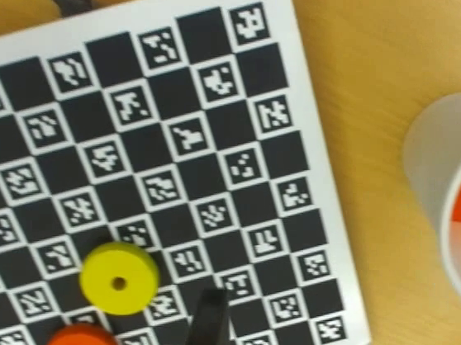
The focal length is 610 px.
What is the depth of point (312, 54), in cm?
28.3
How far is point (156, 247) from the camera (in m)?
0.296
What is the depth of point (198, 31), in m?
0.258
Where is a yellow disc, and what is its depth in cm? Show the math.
Position in the image: (121, 271)
Endpoints: (80, 278), (158, 278)
Span in the image = 158 − 80 = 78 px
Real span ≈ 3.7 cm
Depth = focal length × real span ÷ span in the image = 610 × 3.7 ÷ 78 = 28.9 cm
